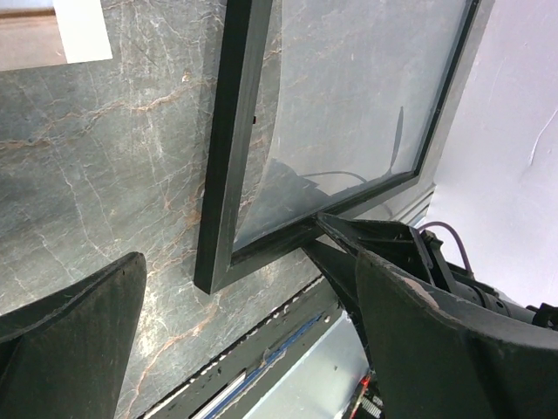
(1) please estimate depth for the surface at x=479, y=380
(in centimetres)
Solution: about 6.9 cm
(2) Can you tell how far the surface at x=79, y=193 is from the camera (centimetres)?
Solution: about 14.8 cm
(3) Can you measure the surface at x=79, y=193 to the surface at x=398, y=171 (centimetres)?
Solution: about 43.9 cm
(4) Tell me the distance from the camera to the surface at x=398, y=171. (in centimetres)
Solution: about 51.3 cm
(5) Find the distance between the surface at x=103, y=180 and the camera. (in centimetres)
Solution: about 15.5 cm
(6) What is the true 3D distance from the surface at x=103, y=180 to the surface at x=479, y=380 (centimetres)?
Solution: about 14.6 cm
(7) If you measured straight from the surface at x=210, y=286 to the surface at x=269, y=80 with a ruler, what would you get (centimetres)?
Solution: about 12.8 cm
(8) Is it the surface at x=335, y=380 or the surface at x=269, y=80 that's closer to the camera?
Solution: the surface at x=269, y=80
